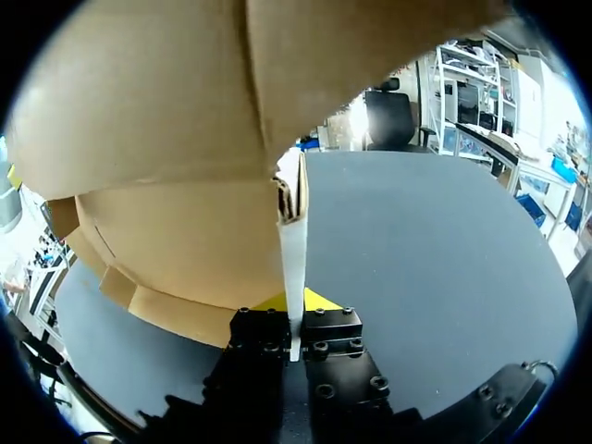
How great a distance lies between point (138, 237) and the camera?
108mm

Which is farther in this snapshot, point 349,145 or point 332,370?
point 349,145

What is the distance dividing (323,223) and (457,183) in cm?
30.2

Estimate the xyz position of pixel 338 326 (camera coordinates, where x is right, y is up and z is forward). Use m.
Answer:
(0.017, -0.043, 0.071)

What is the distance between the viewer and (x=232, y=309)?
0.143m

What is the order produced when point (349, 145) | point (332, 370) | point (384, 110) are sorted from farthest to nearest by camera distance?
1. point (349, 145)
2. point (384, 110)
3. point (332, 370)

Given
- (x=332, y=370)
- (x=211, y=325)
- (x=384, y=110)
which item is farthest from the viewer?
(x=384, y=110)

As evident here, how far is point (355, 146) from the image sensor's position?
2.837 metres

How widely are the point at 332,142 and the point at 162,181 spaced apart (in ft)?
11.643

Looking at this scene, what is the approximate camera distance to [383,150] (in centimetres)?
143.6

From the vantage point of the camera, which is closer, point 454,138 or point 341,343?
point 341,343

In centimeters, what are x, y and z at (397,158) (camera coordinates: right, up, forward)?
(24.4, 15.7, 41.8)

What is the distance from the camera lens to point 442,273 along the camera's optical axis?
0.525 feet

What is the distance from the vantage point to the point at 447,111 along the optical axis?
1.701 meters

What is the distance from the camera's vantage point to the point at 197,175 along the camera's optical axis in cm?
7.5

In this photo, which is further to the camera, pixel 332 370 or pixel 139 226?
pixel 139 226

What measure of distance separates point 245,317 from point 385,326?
122 mm

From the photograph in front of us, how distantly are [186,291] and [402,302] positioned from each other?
0.192 metres

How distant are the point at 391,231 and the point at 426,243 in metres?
0.049

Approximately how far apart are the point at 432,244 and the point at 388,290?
91 mm

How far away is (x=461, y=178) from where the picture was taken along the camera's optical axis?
30.7 cm

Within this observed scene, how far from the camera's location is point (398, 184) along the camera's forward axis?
1.041ft

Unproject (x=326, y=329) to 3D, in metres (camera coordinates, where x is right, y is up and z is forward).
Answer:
(0.012, -0.044, 0.071)
